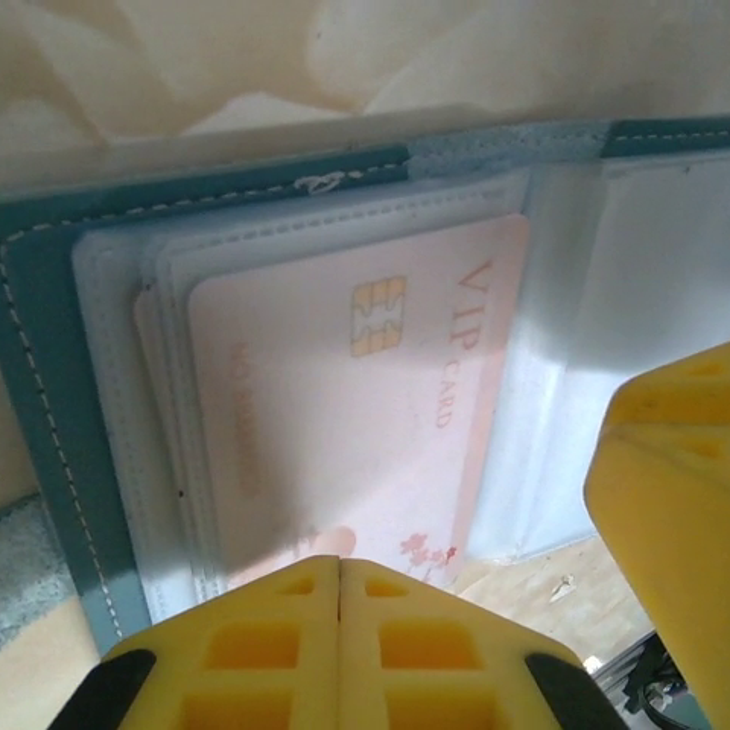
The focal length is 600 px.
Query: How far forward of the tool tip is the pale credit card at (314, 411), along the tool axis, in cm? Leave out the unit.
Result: 0.7
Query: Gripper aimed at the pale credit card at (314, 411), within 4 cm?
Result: Yep.
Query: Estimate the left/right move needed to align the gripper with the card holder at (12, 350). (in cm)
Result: left by 3.8
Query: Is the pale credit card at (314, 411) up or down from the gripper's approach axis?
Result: up
